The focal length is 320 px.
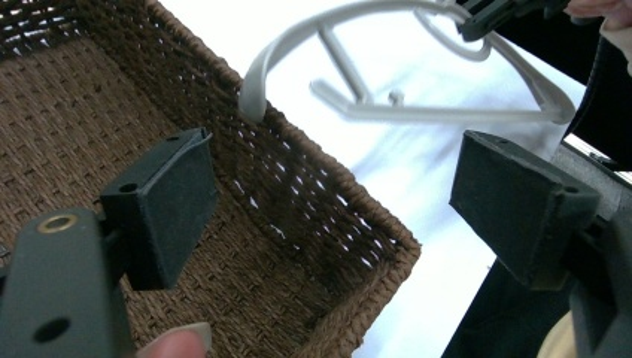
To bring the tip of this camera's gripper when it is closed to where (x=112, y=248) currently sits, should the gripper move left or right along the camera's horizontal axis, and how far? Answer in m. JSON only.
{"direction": "left", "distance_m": 0.047}

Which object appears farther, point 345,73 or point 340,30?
point 340,30

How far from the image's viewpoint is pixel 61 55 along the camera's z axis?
306 mm

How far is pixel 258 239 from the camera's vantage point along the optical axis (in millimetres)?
253

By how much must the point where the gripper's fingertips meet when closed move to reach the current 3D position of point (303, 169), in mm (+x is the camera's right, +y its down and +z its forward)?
(-12, -1, 71)

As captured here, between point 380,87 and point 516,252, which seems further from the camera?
point 380,87

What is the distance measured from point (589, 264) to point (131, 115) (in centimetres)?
32.4

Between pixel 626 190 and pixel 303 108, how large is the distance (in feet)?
5.240

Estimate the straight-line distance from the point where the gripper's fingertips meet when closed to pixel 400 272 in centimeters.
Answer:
6.2

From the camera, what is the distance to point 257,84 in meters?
0.174

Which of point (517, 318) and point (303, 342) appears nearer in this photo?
point (303, 342)

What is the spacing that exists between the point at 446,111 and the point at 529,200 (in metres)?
0.355

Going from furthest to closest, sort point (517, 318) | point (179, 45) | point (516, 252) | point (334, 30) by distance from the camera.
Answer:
point (334, 30) → point (517, 318) → point (179, 45) → point (516, 252)

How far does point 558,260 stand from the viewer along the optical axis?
0.241 feet

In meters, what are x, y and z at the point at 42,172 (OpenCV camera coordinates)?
(-0.208, -0.005, 0.244)

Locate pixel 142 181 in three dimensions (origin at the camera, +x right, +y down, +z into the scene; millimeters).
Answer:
(-39, 0, 72)

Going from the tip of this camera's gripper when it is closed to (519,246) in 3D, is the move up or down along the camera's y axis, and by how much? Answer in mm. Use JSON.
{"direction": "down", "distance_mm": 21}

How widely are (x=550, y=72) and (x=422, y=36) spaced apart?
8.03 inches

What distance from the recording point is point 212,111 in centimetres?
22.2

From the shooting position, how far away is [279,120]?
6.73 inches

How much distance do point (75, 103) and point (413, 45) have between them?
0.417m

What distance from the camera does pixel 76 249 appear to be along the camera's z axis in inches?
2.37

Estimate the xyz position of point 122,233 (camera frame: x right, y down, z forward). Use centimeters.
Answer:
(-4.2, 1.2, 7.1)

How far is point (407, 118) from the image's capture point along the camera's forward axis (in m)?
0.375

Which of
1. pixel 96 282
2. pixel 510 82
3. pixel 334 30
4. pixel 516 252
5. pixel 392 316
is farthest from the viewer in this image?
pixel 510 82

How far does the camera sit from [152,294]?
215mm

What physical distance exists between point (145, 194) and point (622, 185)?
1.788 meters
